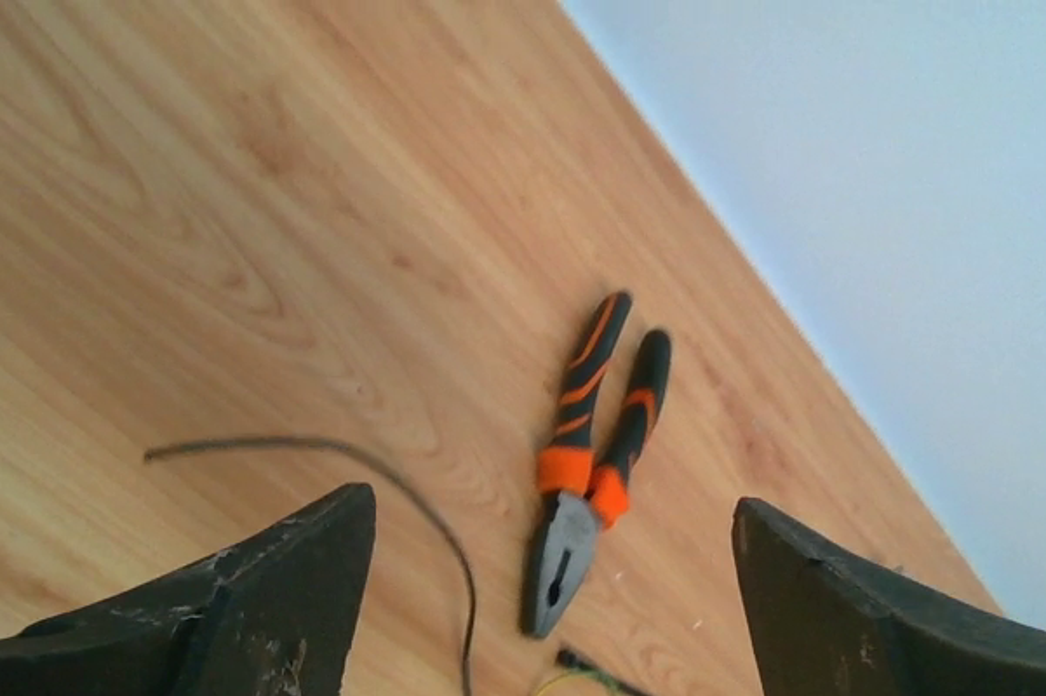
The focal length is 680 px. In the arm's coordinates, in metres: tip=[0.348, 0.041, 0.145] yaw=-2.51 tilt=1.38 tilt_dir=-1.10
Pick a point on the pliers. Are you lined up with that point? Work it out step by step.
Pliers: at (583, 491)
Going straight down, the gripper lands at: (315, 596)
Error right in the picture ≈ 0.113 m
Error up in the picture ≈ 0.063 m
Picture right, in the arm's axes = (cos(yaw), sin(yaw)) = (cos(-2.51), sin(-2.51)) = (-0.807, -0.590)
Picture up, in the arm's axes = (-sin(yaw), cos(yaw)) = (0.590, -0.807)
Move = error right × picture right + error up × picture up = 0.113 × (-0.807, -0.590) + 0.063 × (0.590, -0.807) = (-0.054, -0.118) m
Goal = tip + move = (0.348, 0.041) + (-0.054, -0.118) = (0.294, -0.077) m
Distance to move = √((-0.054)² + (-0.118)²) = 0.130 m
Lined up (within 0.02 m)? 0.130 ≥ 0.02, so no
